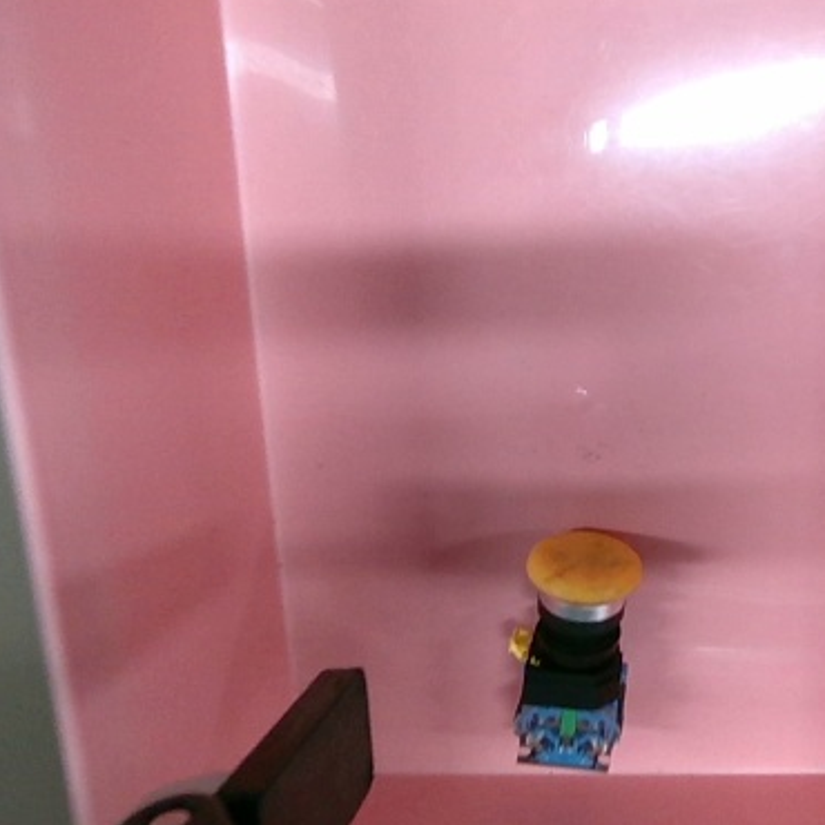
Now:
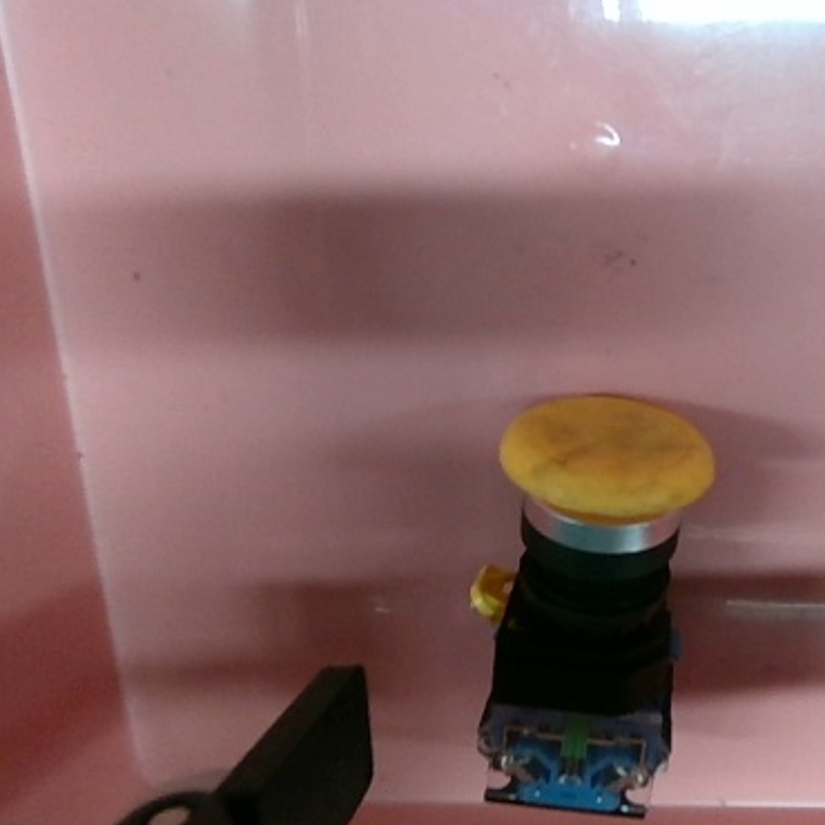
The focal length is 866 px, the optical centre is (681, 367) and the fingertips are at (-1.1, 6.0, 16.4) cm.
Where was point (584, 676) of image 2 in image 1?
[571, 687]
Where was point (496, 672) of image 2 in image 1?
[524, 687]
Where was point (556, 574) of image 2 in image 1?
[556, 632]
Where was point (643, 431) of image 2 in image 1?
[603, 554]
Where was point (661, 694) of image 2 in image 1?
[616, 700]
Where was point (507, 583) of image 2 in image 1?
[529, 637]
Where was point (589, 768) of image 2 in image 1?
[576, 742]
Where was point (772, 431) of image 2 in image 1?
[678, 547]
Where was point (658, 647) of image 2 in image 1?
[615, 673]
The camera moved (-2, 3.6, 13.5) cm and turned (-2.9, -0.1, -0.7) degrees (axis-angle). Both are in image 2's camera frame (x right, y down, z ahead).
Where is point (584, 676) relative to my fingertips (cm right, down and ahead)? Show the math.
Same point in image 1: (571, 687)
Lens distortion: small, but the parallax is too slight for a reliable depth
Depth ≈ 15.9 cm
Right of the camera = (x - centre x) × depth / focal length = (584 - 681) × 15.9 / 866 = -1.8 cm
Down from the camera = (y - centre y) × depth / focal length = (676 - 367) × 15.9 / 866 = 5.7 cm
Offset = (right, down, depth) - fingertips = (-1.8, 5.7, 15.9) - (-1.1, 6.0, 16.4) = (-0.7, -0.3, -0.5) cm
Between the fingers? yes
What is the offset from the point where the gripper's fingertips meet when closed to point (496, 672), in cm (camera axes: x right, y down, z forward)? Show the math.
Same point in image 1: (524, 687)
Lens distortion: small, but the parallax is too slight for a reliable depth
Depth ≈ 16.1 cm
Right of the camera = (x - centre x) × depth / focal length = (496 - 681) × 16.1 / 866 = -3.4 cm
Down from the camera = (y - centre y) × depth / focal length = (672 - 367) × 16.1 / 866 = 5.7 cm
Offset = (right, down, depth) - fingertips = (-3.4, 5.7, 16.1) - (-1.1, 6.0, 16.4) = (-2.3, -0.3, -0.3) cm
Between the fingers? maybe
